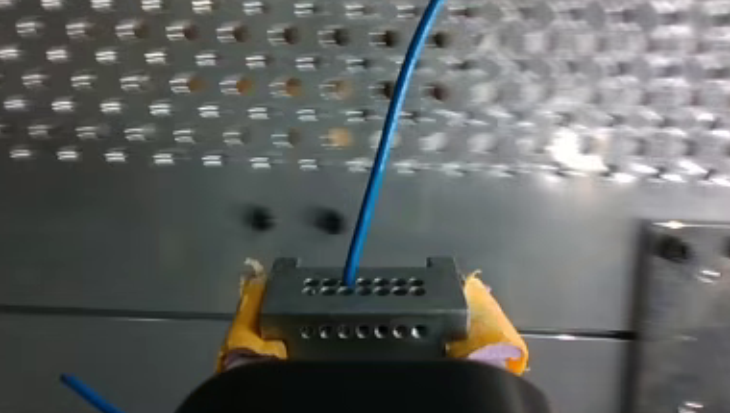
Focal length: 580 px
**Question:** Any idea how far pixel column 79, row 173 is from pixel column 600, row 87?
Options: 88.4 centimeters | 10.6 centimeters | 43.6 centimeters | 21.5 centimeters
**Answer:** 21.5 centimeters

**Question:** What's the camera depth reading for pixel column 679, row 97?
Options: 23.3 centimeters | 37.1 centimeters
**Answer:** 23.3 centimeters

**Question:** Tell me how far into the scene pixel column 690, row 152 sits, measured from the camera.
Options: 13.5 centimeters | 23.7 centimeters | 7.7 centimeters | 41.7 centimeters
**Answer:** 23.7 centimeters

